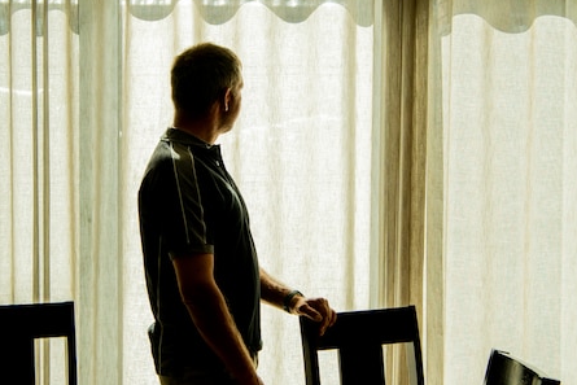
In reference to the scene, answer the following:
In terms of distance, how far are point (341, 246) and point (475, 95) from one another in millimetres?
693

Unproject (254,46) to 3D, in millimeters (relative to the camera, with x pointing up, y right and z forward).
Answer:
(498, -115, 3202)

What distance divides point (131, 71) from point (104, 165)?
33 cm

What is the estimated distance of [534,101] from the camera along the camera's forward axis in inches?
128

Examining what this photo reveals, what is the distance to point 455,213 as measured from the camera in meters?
3.25

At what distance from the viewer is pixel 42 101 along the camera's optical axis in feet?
10.3

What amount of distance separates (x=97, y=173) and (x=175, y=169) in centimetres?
104

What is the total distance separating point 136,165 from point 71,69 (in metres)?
0.39

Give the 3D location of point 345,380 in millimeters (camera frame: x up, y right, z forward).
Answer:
(-503, 153, 2505)

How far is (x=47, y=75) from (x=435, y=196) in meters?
1.37

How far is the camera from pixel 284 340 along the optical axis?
3.21 m

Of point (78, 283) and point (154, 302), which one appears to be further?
point (78, 283)

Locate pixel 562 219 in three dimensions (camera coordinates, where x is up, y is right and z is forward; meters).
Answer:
(-0.09, 0.95, 3.27)

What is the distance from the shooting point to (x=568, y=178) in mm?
3270

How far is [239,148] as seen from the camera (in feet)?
10.5

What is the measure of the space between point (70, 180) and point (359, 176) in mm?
985

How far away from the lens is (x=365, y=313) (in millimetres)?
2565

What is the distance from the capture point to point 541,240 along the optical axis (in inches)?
128

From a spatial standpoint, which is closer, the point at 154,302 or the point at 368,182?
the point at 154,302

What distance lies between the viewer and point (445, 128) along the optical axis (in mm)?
3229
